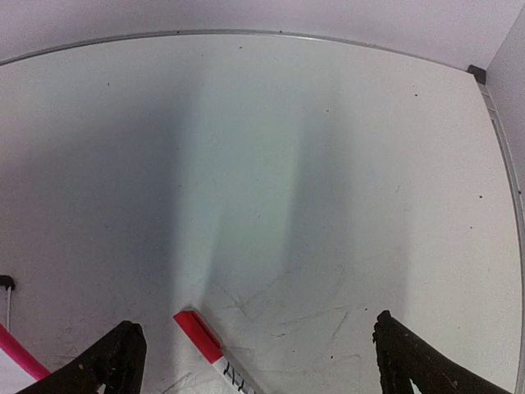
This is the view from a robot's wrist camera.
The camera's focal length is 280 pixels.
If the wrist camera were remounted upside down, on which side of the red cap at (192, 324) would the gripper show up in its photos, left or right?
left
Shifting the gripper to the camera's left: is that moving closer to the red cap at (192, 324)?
yes
